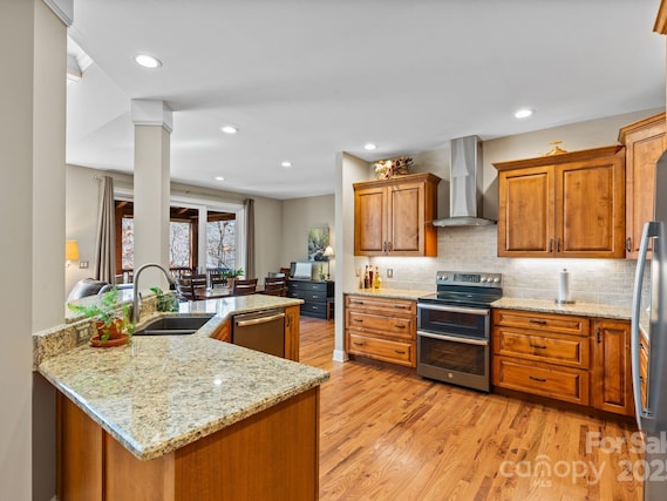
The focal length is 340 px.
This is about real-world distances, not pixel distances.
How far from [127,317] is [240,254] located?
580cm

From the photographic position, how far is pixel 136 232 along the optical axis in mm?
2735

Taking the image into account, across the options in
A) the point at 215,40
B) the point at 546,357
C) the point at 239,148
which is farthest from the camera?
the point at 239,148

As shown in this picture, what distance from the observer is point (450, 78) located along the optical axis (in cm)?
243

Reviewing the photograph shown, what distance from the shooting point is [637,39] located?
6.48ft

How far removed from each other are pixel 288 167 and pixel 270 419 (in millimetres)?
4532

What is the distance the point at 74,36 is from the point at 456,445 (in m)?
3.58

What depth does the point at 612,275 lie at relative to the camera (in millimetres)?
3106

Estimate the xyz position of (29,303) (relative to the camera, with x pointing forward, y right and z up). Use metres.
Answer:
(1.43, -1.30, -0.22)

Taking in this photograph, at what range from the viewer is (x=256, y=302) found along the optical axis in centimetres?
307

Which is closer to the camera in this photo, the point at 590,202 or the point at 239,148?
the point at 590,202

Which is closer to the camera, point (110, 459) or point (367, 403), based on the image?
point (110, 459)

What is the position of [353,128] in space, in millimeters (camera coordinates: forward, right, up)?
(3448, 203, 1250)

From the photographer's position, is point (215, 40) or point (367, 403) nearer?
point (215, 40)

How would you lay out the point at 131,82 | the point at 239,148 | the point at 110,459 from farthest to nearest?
the point at 239,148
the point at 131,82
the point at 110,459

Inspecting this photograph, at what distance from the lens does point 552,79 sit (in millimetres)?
2436

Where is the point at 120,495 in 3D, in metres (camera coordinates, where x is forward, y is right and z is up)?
(1.07, -0.68, -0.78)

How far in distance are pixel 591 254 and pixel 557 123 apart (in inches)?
51.9

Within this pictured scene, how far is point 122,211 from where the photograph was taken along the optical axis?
6256 mm

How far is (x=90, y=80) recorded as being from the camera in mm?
3229

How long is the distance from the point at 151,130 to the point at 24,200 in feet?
5.14

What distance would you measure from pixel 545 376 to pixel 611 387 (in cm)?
44

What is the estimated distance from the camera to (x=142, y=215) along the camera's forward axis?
107 inches
